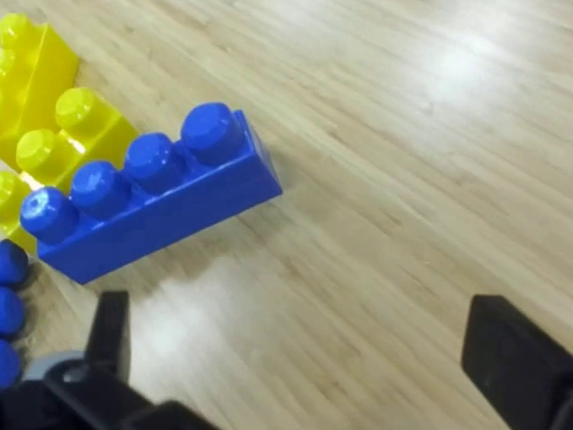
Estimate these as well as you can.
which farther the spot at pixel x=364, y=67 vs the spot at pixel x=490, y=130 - the spot at pixel x=364, y=67
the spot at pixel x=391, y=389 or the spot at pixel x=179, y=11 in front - the spot at pixel x=391, y=389
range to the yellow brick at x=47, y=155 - 32.1 cm
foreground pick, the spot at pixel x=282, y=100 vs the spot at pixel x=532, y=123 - the spot at pixel x=532, y=123
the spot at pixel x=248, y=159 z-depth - 28.9 cm
